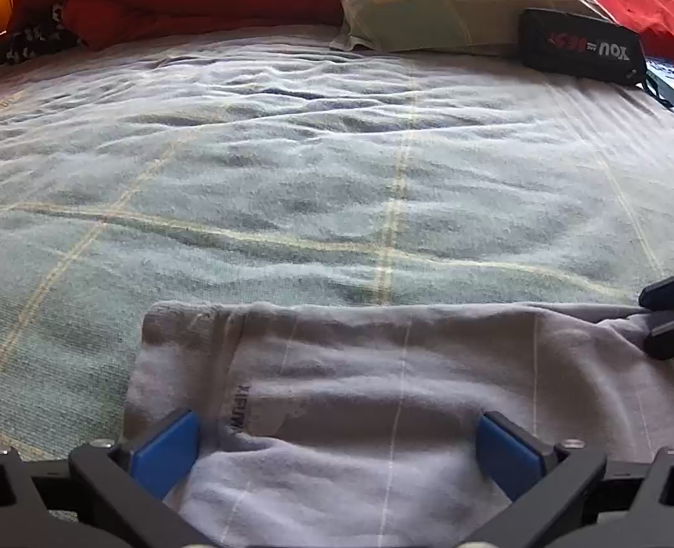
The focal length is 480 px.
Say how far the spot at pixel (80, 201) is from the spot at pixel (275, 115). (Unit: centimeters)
17.0 cm
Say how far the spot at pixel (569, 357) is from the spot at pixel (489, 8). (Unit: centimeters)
57.7 cm
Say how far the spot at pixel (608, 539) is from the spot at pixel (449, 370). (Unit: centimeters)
12.0 cm
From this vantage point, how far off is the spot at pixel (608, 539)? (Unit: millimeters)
53 mm
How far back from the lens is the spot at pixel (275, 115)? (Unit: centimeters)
36.7 cm
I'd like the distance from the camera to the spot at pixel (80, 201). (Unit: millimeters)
266 mm
